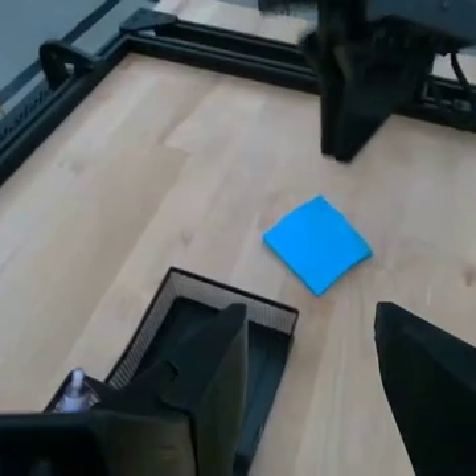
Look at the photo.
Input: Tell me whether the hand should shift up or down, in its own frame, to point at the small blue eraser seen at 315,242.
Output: down
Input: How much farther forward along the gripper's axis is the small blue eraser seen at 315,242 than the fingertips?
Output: ~0.273 metres
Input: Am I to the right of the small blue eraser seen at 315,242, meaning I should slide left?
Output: no
